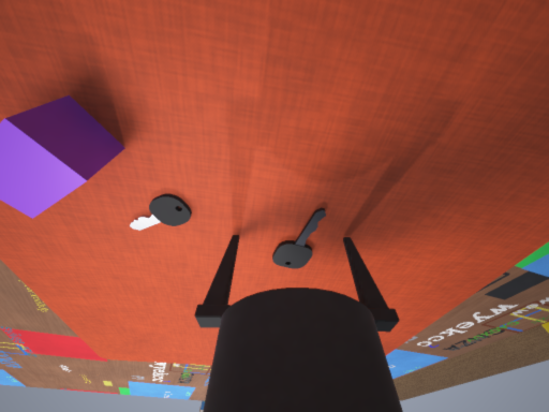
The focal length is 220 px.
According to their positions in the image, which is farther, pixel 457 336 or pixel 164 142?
pixel 457 336

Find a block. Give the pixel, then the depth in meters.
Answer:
(50, 153), 0.078 meters

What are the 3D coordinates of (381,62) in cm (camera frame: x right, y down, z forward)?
(4.0, -5.4, 8.5)

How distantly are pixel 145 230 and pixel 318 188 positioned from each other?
113 millimetres

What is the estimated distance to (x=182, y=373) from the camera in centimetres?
35.6

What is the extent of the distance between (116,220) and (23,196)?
0.050 m

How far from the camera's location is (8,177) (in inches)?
3.33

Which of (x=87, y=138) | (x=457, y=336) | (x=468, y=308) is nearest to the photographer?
(x=87, y=138)

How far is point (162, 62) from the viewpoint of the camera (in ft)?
0.279

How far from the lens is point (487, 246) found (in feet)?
0.498

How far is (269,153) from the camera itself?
0.109 meters

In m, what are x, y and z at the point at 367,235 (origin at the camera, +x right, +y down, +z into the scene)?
(0.061, 0.019, 0.146)

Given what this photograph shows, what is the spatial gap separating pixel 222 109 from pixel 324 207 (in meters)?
0.075

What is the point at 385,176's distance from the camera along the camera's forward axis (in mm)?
117

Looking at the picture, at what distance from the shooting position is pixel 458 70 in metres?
0.086

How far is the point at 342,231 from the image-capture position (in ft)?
0.470

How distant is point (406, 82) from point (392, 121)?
0.016 meters

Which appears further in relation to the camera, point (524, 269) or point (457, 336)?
point (457, 336)

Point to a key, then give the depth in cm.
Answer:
(298, 248), 14.9 cm
